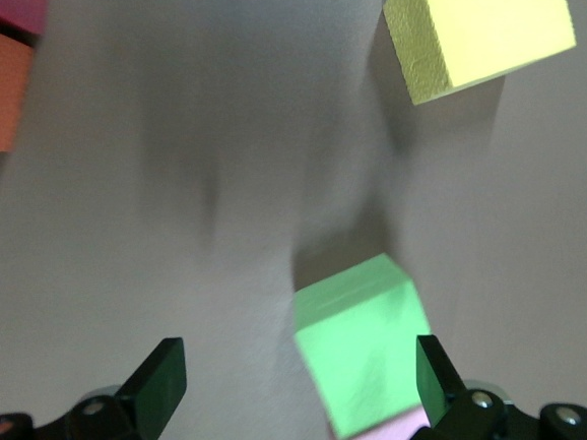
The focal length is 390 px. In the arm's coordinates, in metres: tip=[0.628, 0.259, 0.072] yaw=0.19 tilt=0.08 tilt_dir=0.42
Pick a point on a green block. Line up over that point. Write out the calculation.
Green block: pixel (360, 318)
Spot straight below the gripper: (299, 314)
Gap right in the image ≈ 0.028 m
Gap up in the image ≈ 0.001 m
Image right, in the arm's axes = (cos(yaw), sin(yaw)) = (cos(0.19), sin(0.19)) = (0.982, 0.189)
Image up, in the arm's axes = (-sin(yaw), cos(yaw)) = (-0.189, 0.982)
Move = gap right × image right + gap up × image up = 0.028 × (0.982, 0.189) + 0.001 × (-0.189, 0.982) = (0.027, 0.006) m
Target = tip + move = (0.628, 0.259) + (0.027, 0.006) = (0.655, 0.265) m
Distance to move = √(0.027² + 0.006²) = 0.028 m
Lined up before moving (within 0.02 m)? 0.028 ≥ 0.02, so no
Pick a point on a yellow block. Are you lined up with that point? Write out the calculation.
Yellow block: pixel (472, 17)
Spot straight below the gripper: (299, 314)
Gap right in the image ≈ 0.080 m
Gap up in the image ≈ 0.137 m
Image right, in the arm's axes = (cos(yaw), sin(yaw)) = (cos(0.19), sin(0.19)) = (0.982, 0.189)
Image up, in the arm's axes = (-sin(yaw), cos(yaw)) = (-0.189, 0.982)
Move = gap right × image right + gap up × image up = 0.080 × (0.982, 0.189) + 0.137 × (-0.189, 0.982) = (0.053, 0.150) m
Target = tip + move = (0.628, 0.259) + (0.053, 0.150) = (0.681, 0.409) m
Distance to move = √(0.053² + 0.150²) = 0.159 m
Lined up (within 0.02 m)? 0.159 ≥ 0.02, so no
